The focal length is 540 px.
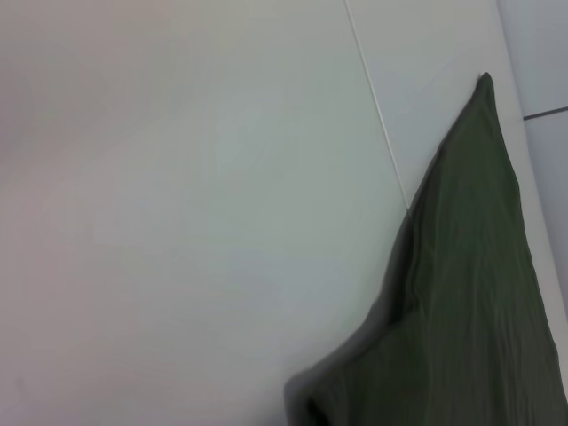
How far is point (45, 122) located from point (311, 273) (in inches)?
5.02

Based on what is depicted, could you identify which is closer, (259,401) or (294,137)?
(259,401)

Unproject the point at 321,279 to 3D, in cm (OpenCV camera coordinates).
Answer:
(1.9, 2.7, 23.3)

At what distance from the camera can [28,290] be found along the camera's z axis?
120mm

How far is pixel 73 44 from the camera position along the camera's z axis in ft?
0.464

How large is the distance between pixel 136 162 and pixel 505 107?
65.7 cm

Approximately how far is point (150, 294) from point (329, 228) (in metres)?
0.114

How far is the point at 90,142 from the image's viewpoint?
0.461ft

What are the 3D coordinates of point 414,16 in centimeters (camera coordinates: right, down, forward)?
(10.6, -15.6, 42.4)

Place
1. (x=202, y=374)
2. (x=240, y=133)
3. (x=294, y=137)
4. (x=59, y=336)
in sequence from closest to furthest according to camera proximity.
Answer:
(x=59, y=336)
(x=202, y=374)
(x=240, y=133)
(x=294, y=137)

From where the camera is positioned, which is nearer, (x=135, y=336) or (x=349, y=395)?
(x=135, y=336)

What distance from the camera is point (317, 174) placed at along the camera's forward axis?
0.804 feet

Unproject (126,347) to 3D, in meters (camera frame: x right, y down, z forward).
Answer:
(-0.039, 0.034, 0.140)

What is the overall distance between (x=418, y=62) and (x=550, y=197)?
54.4cm

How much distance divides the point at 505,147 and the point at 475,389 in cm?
32.3

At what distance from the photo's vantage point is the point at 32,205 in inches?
4.90

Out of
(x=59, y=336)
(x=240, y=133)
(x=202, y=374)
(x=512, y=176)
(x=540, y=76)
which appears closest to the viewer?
(x=59, y=336)

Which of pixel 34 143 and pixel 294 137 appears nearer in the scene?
pixel 34 143

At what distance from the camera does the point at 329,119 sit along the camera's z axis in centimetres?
26.5

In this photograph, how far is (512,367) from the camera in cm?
49.4

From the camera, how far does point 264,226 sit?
202 millimetres

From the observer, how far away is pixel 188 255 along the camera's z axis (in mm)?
165

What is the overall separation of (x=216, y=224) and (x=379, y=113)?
0.180m
